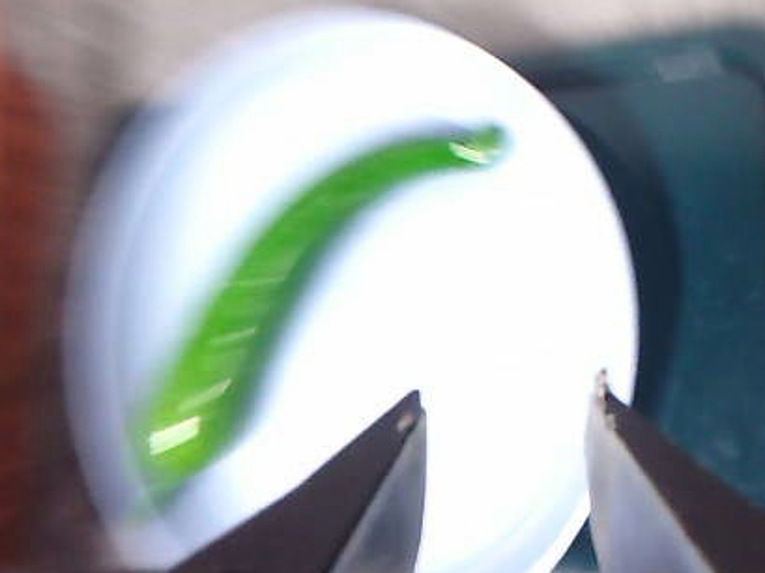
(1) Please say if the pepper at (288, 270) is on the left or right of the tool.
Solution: Looks like left.
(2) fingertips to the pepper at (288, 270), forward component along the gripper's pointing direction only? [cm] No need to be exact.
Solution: 15 centimetres.
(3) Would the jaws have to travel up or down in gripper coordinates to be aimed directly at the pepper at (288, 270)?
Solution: Move the gripper down.
